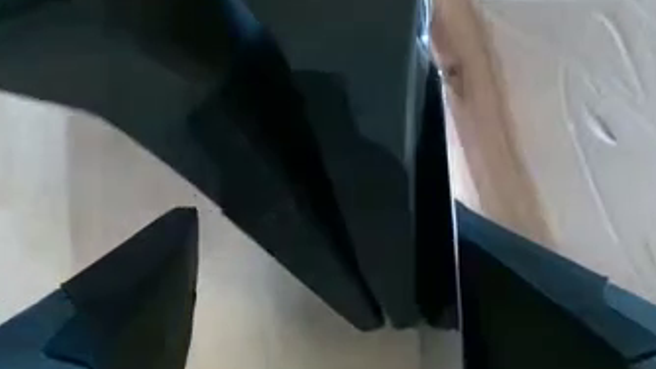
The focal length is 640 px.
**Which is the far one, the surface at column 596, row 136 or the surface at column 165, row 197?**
The surface at column 165, row 197 is further.

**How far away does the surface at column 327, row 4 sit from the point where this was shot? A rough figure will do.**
7 centimetres or so.

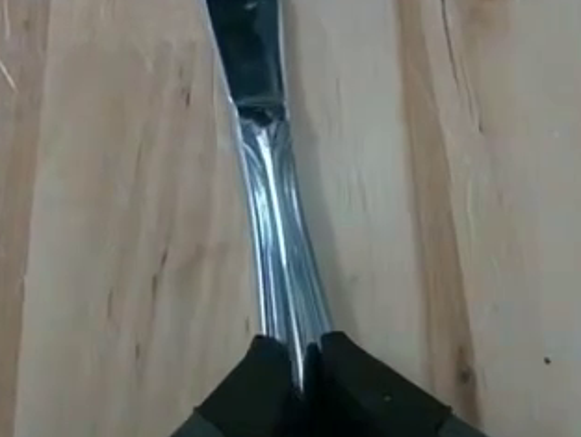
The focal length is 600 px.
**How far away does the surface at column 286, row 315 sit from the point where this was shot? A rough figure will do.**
11 centimetres or so.

